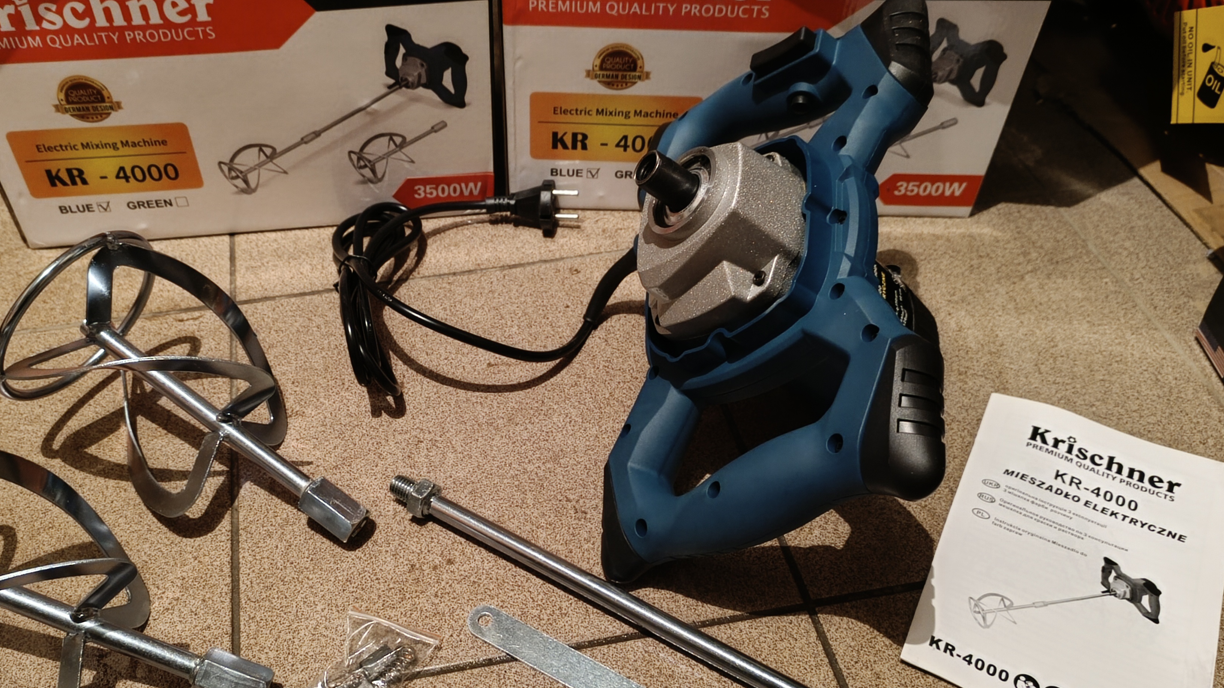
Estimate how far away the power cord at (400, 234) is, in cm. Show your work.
Edge pixels: (341, 311), (635, 249)
Actual span: about 20.1 cm
Span in pixels = sqrt((635 - 341)^2 + (311 - 249)^2) = 300 px
Focal length: about 1060 px
Depth = focal length * actual span / span in pixels = 1060 * 20.1 / 300 = 71.0 cm
